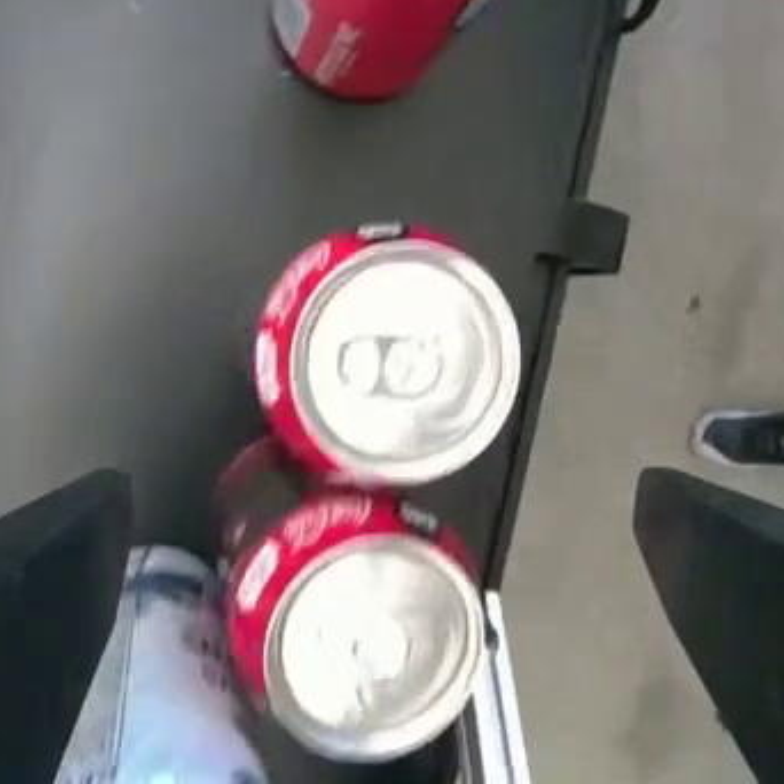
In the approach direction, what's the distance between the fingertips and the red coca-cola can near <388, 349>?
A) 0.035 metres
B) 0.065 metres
B
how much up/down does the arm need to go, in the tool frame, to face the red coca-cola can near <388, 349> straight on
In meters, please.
up 0.004 metres
